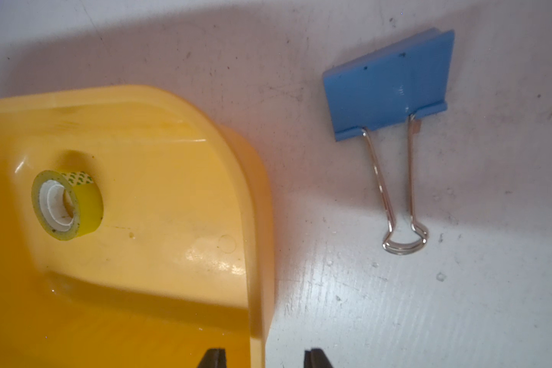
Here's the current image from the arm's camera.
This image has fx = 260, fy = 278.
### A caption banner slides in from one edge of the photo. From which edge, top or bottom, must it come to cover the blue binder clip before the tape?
Top.

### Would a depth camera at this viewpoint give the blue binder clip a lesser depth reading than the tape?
Yes.

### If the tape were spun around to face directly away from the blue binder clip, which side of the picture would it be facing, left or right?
Left.

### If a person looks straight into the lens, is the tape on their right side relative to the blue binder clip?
Yes.

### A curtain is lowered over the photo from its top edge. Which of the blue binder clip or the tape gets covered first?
The blue binder clip.

